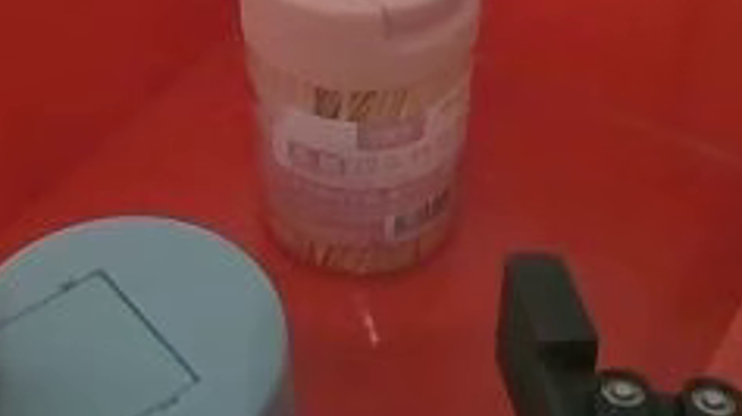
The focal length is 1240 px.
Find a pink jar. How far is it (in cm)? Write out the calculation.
Pixel: (352, 82)
Endpoints: (248, 71), (471, 71)
Span in the image = 471 − 248 = 223 px
Actual span ≈ 4.5 cm
Distance from the camera = focal length × actual span / span in the image = 1240 × 4.5 / 223 = 25.0 cm
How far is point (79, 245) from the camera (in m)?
0.189
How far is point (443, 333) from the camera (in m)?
0.269
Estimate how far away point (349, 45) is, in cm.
23.5
